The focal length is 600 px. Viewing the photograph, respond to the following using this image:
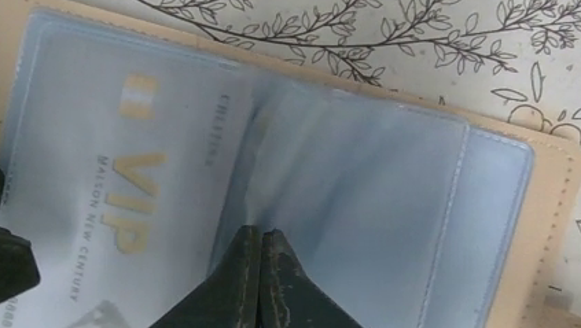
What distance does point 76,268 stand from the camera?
15.9 cm

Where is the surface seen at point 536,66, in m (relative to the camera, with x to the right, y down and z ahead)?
(0.062, -0.025, 0.153)

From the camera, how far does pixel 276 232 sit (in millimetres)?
138

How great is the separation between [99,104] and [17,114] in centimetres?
2.4

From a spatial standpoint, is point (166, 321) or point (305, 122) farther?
point (305, 122)

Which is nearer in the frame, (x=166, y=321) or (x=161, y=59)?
(x=166, y=321)

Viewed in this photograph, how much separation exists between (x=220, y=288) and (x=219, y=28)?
81 mm

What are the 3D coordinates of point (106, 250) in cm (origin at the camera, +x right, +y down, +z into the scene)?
(-5.0, 2.3, 15.8)

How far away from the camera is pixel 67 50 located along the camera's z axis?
0.16 metres

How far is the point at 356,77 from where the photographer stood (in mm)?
156

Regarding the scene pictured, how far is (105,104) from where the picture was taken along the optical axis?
0.16 meters

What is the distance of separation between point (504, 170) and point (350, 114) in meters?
0.04

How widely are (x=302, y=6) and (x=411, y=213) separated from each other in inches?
2.39

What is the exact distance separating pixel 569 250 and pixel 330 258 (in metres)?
0.06

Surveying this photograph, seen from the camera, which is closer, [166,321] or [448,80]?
[166,321]

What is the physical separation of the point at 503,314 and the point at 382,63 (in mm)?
72

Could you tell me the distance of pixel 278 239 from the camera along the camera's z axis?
13.2cm

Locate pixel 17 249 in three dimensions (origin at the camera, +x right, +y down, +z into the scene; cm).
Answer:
(-5.8, 1.8, 12.3)

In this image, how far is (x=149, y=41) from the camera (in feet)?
0.52

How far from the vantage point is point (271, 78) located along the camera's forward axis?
0.513 feet

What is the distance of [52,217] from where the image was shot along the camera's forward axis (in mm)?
159
